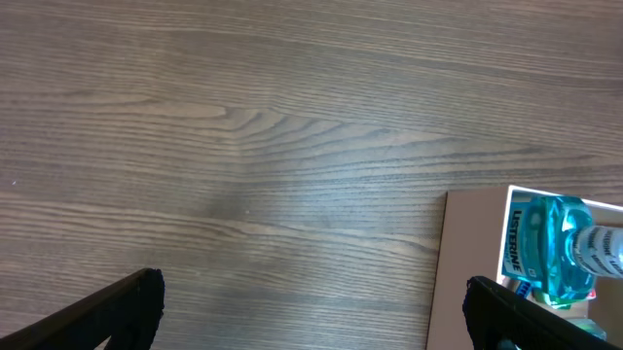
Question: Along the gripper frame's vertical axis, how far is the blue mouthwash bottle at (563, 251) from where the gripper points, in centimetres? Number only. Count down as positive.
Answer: +7.7

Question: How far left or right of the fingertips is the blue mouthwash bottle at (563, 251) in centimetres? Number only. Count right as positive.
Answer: +18.3

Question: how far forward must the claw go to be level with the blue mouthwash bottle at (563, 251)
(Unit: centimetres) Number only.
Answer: 11.0

